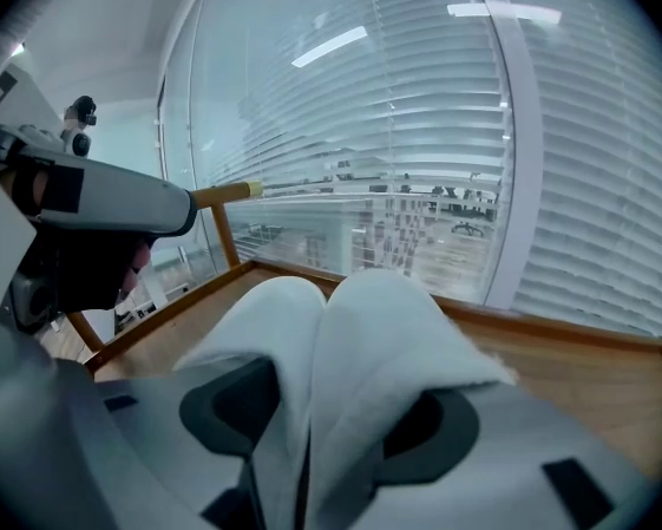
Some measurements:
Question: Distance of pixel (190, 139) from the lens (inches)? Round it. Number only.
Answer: 24

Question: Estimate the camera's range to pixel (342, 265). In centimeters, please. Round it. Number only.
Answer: 36

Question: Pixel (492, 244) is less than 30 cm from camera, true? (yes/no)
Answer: Yes

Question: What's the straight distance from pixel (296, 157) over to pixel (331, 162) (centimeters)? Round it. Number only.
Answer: 9

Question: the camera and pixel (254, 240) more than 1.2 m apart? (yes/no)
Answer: No

